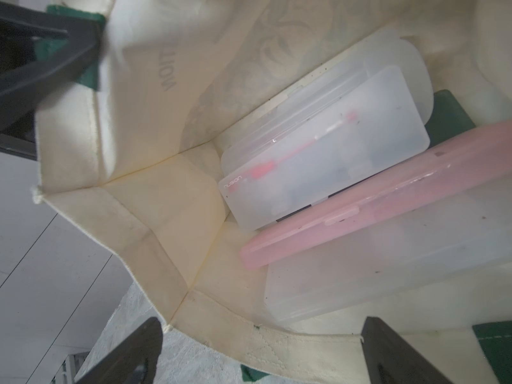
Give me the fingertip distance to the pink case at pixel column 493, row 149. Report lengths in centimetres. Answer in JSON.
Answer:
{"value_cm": 14.9}
